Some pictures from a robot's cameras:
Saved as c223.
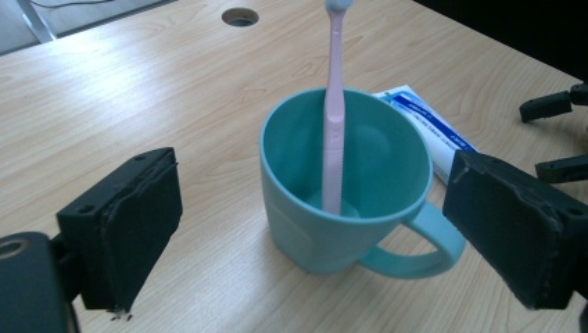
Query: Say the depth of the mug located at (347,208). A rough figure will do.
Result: 24 centimetres
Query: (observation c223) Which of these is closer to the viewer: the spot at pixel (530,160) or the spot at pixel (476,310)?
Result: The spot at pixel (476,310)
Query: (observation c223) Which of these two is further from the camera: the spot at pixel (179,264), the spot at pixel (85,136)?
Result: The spot at pixel (85,136)
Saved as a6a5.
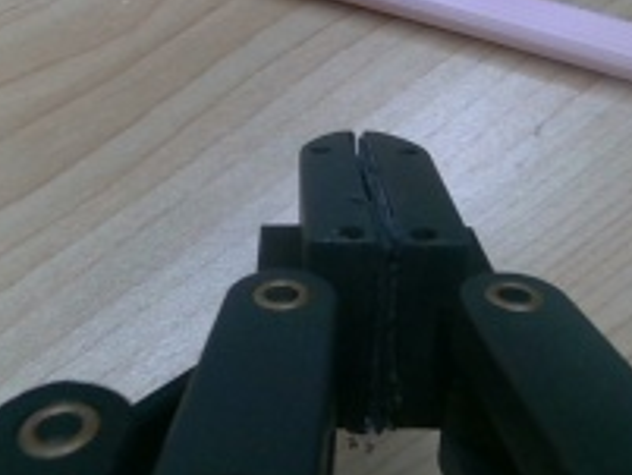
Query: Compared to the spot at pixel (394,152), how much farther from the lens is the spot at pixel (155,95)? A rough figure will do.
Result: 3 centimetres
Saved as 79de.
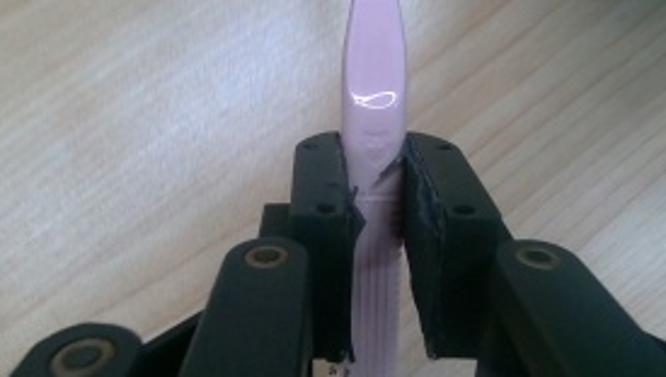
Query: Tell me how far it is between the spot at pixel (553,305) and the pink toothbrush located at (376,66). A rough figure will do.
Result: 5 centimetres
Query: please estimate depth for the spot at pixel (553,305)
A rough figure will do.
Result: 7 centimetres
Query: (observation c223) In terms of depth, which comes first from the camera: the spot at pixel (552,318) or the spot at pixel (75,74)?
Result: The spot at pixel (552,318)
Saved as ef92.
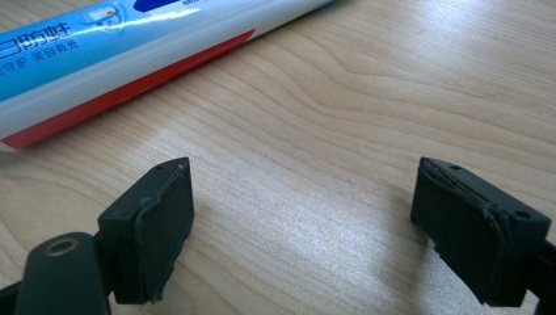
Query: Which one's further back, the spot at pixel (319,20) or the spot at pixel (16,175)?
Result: The spot at pixel (319,20)
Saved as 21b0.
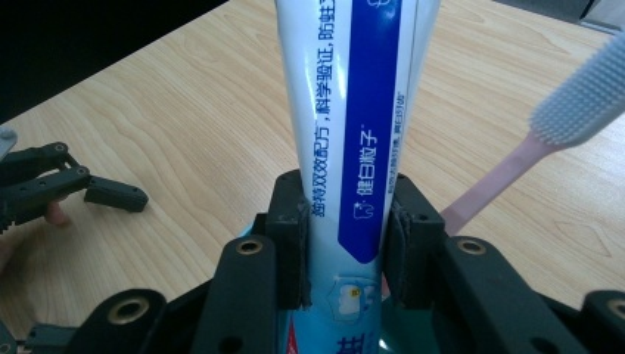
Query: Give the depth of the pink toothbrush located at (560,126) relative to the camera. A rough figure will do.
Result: 10 centimetres
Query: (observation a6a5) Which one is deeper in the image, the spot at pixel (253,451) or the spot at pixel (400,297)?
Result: The spot at pixel (400,297)
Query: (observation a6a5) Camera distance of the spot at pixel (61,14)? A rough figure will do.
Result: 14 centimetres
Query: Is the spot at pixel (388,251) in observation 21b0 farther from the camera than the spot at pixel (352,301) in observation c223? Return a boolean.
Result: False
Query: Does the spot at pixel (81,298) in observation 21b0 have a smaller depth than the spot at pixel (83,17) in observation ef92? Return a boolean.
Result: False
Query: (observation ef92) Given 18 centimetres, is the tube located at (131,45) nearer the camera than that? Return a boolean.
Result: True
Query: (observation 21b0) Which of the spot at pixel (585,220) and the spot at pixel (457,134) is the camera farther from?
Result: The spot at pixel (457,134)
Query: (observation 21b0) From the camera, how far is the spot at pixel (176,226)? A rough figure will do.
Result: 24 centimetres
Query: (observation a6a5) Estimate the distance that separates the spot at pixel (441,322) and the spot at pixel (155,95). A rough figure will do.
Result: 8 centimetres
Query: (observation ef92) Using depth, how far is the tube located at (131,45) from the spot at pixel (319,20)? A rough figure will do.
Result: 10 centimetres
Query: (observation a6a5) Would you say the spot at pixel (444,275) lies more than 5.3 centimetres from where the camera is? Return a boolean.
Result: True
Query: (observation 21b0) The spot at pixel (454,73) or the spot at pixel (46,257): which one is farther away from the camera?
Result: The spot at pixel (454,73)
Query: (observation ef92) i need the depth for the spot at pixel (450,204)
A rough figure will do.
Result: 7 centimetres
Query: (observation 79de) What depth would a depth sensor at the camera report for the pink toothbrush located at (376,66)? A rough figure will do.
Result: 9 centimetres
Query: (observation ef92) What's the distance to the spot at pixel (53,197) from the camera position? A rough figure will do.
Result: 11 centimetres
